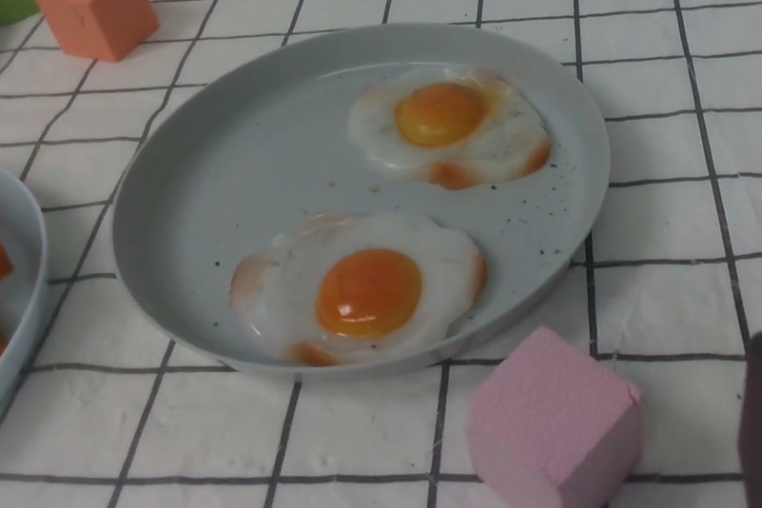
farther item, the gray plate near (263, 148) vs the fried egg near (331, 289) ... The gray plate.
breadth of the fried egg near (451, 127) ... 8 cm.
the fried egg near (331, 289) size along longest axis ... 9 cm.
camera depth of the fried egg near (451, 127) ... 35 cm.
